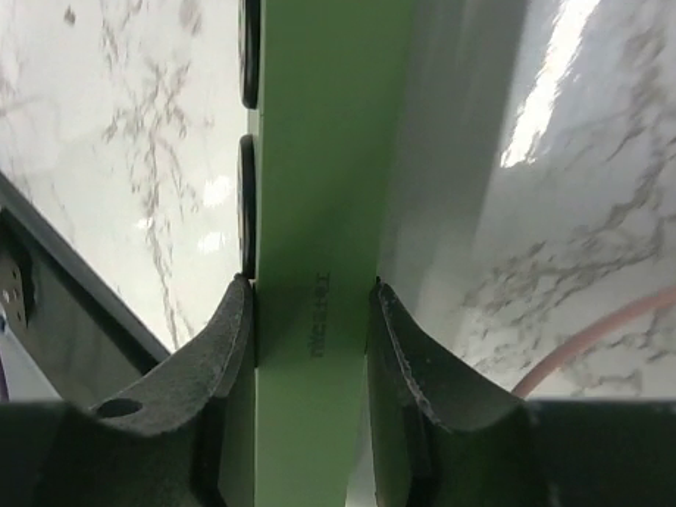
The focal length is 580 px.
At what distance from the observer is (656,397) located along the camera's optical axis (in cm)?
13.1

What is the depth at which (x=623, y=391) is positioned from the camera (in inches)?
5.34

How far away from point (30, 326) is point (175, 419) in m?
0.414

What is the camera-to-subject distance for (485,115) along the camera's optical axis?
13.4cm

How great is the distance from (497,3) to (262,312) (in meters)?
0.084

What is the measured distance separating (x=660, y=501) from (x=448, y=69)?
11.9 cm

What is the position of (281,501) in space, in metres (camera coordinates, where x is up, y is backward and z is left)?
(-0.071, -0.170, 0.016)

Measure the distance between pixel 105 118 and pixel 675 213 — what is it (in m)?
0.232

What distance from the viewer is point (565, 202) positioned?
129 mm

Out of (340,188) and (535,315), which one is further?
(535,315)

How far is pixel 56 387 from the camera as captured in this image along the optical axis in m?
0.428

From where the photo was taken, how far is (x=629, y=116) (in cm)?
11.4

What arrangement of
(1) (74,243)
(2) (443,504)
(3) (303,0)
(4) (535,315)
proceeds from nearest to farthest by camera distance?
(2) (443,504) < (3) (303,0) < (4) (535,315) < (1) (74,243)

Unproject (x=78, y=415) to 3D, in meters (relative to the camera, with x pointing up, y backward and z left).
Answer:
(-0.011, -0.040, 0.018)

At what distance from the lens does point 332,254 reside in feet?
0.424

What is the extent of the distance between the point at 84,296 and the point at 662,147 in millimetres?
323

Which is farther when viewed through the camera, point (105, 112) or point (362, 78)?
point (105, 112)

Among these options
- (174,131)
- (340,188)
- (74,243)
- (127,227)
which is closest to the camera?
(340,188)

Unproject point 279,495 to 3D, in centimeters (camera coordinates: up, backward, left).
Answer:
(-6.9, -16.8, 1.7)

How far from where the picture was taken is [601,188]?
0.122 m

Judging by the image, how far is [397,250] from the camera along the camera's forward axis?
16.7cm

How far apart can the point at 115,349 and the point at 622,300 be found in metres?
0.280

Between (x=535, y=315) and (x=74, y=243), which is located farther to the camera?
(x=74, y=243)
